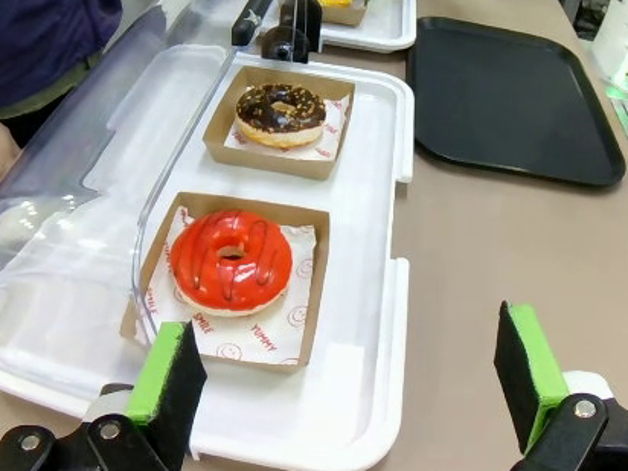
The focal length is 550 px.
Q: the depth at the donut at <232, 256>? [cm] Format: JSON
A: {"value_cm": 41.4}
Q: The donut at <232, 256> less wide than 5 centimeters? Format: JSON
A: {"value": false}
